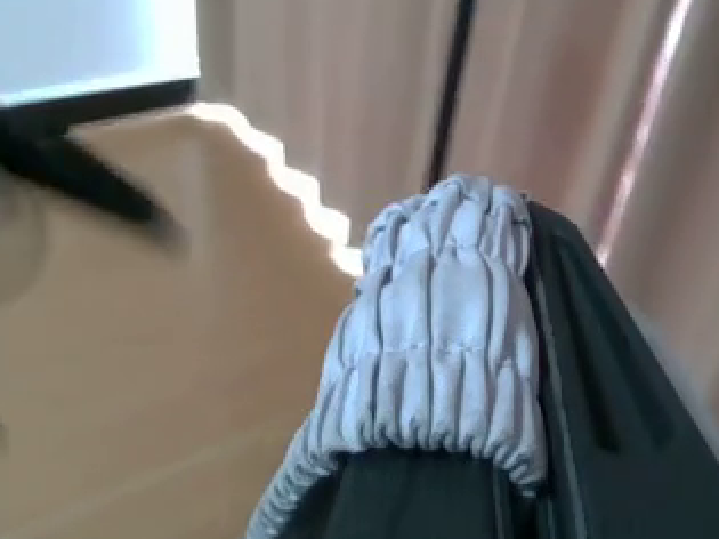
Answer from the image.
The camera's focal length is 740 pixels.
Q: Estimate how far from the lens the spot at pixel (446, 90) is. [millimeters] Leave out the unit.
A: 1066
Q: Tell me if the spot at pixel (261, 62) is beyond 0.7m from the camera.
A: Yes
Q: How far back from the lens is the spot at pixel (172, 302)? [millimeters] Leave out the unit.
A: 1445
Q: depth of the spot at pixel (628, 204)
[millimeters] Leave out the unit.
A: 897
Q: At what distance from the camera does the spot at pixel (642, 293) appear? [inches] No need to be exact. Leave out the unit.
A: 36
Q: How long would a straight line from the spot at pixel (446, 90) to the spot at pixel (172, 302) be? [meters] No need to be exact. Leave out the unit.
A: 0.69
